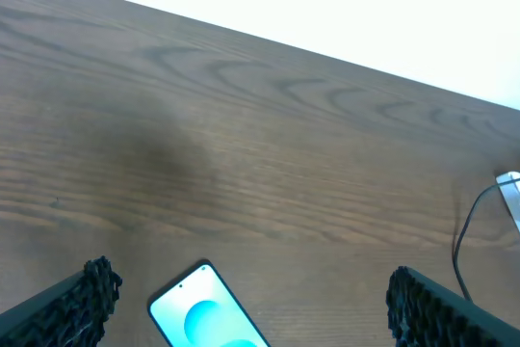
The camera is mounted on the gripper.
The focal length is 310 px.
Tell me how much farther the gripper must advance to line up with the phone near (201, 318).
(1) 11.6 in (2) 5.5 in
(2) 5.5 in
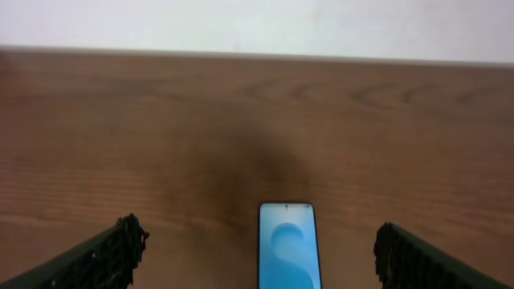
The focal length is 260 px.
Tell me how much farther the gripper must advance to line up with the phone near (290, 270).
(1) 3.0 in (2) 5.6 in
(2) 5.6 in
